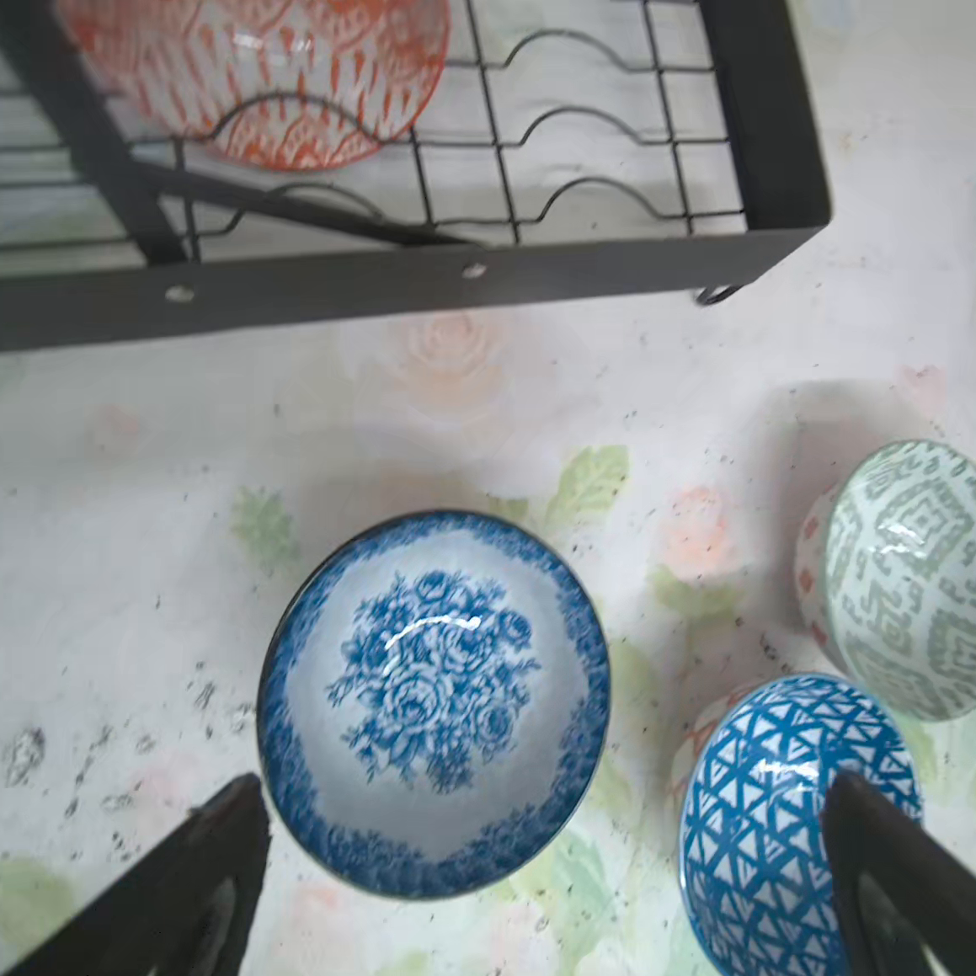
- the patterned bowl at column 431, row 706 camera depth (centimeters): 23.4
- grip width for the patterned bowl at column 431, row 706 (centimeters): 11.8
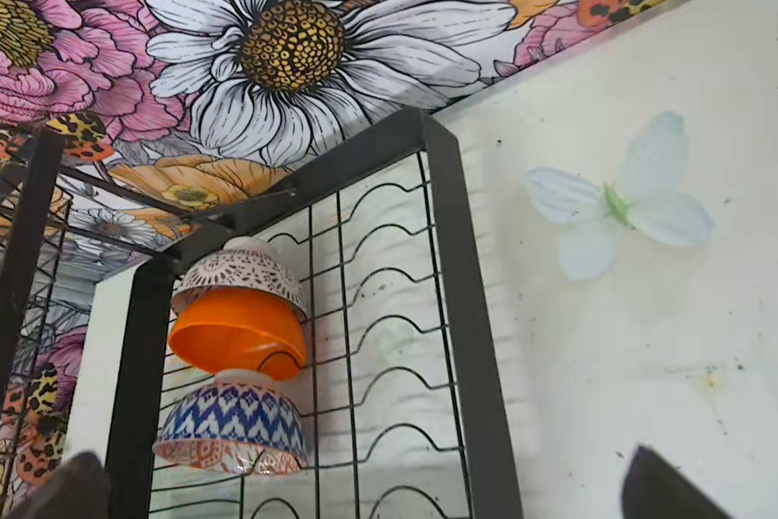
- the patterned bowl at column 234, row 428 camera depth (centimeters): 35.7
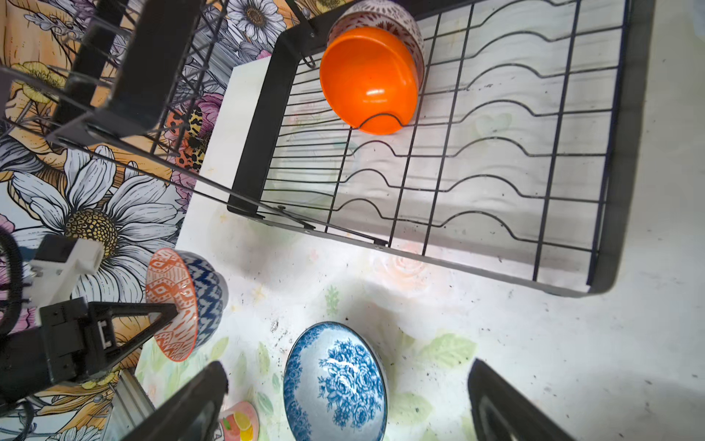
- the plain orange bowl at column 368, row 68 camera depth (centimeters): 26.3
